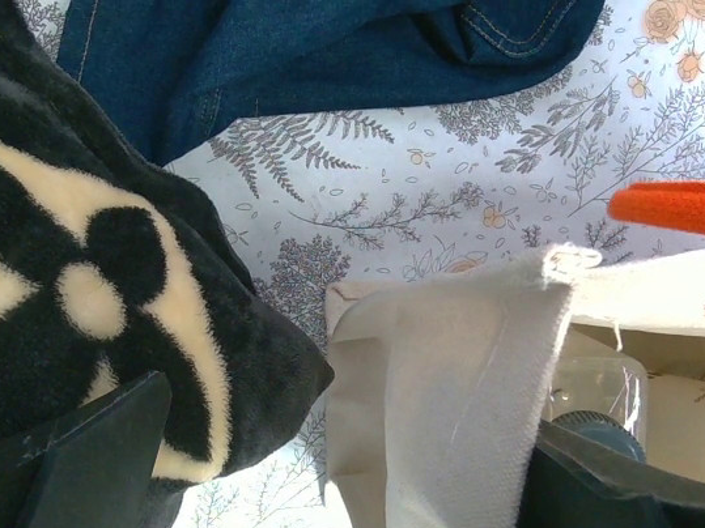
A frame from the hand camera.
With the gripper as reference, the black flower blanket near (63, 268) sits to the left.
Along the tool axis, the dark navy cloth near (489, 42) sits beyond the tool tip by 24.6 centimeters.
Along the gripper's pointing direction, the black flower blanket near (63, 268) lies ahead of the fingertips by 2.4 centimeters.
The lateral move that lines the hand up with the dark navy cloth near (489, 42) is 11.1 centimeters right.
